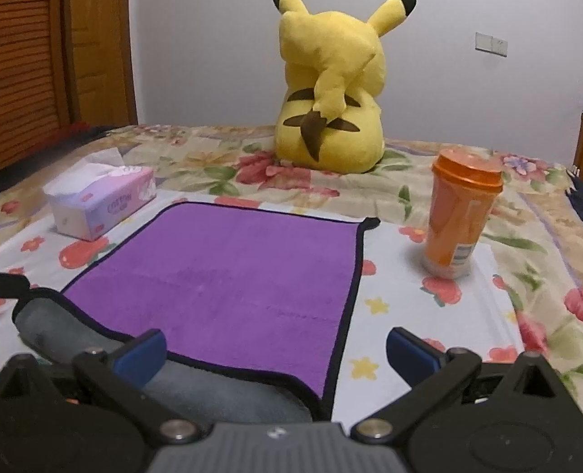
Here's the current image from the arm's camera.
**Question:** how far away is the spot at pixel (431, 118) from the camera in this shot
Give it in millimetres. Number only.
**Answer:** 1476

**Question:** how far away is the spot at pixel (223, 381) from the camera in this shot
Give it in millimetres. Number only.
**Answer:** 216

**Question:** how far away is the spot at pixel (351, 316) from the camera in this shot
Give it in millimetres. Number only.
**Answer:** 298

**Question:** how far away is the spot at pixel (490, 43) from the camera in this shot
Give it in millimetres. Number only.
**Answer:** 1189

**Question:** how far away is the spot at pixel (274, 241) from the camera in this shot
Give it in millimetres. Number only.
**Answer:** 404

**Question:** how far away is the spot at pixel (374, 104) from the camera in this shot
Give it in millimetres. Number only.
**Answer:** 697

